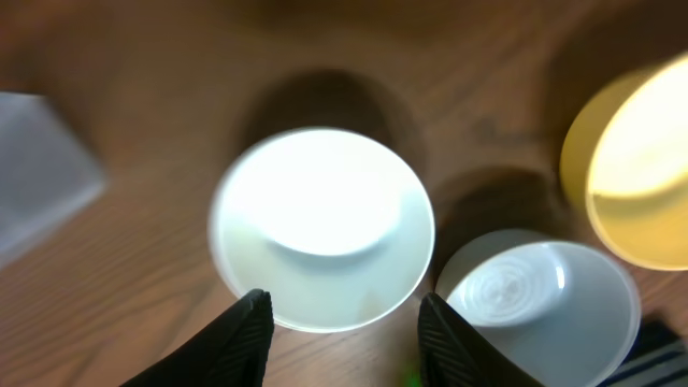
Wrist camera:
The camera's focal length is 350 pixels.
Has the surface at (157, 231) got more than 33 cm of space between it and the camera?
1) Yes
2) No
2
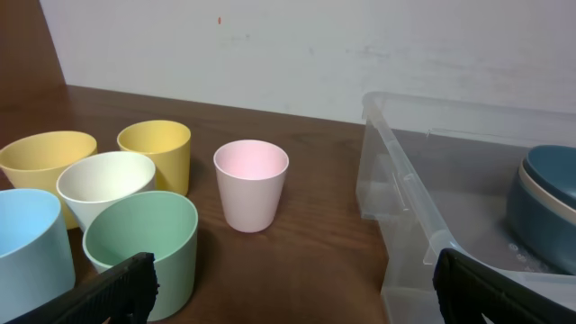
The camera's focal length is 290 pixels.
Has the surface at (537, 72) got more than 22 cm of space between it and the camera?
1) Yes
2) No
1
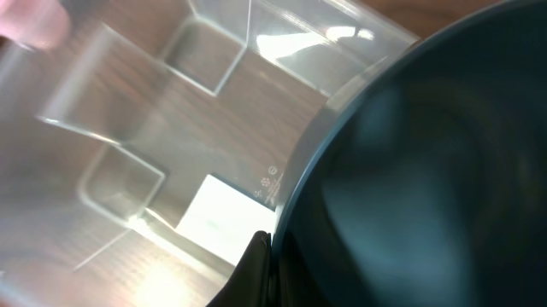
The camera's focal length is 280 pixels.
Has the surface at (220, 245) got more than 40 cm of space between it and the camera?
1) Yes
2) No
2
